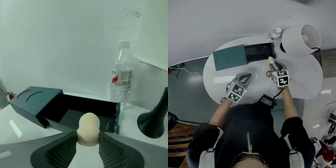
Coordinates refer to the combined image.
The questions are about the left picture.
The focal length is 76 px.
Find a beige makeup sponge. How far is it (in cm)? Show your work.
Pixel: (89, 128)
Endpoints: (77, 129), (99, 129)
Size in the image = 99 − 77 = 22 px
Physical size ≈ 3.1 cm
Distance = focal length × physical size ÷ size in the image = 76 × 3.1 ÷ 22 = 10.7 cm
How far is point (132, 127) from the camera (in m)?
0.212
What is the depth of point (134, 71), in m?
0.232
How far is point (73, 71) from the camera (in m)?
0.340
